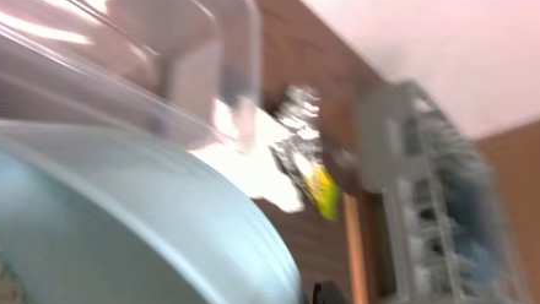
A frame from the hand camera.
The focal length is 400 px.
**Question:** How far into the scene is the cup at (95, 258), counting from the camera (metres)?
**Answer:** Seen from the camera, the cup at (95, 258) lies at a depth of 0.119 metres.

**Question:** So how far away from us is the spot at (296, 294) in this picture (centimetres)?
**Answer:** The spot at (296, 294) sits 8.5 centimetres from the camera.

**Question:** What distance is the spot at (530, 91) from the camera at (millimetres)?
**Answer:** The spot at (530, 91) is at a depth of 878 millimetres.

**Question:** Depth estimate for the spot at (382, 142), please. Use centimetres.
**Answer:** Seen from the camera, the spot at (382, 142) lies at a depth of 57.8 centimetres.

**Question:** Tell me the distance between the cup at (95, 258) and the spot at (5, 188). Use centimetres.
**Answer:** The Euclidean distance from the cup at (95, 258) to the spot at (5, 188) measures 3.0 centimetres.

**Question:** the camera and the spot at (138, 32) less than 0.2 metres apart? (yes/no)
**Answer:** no

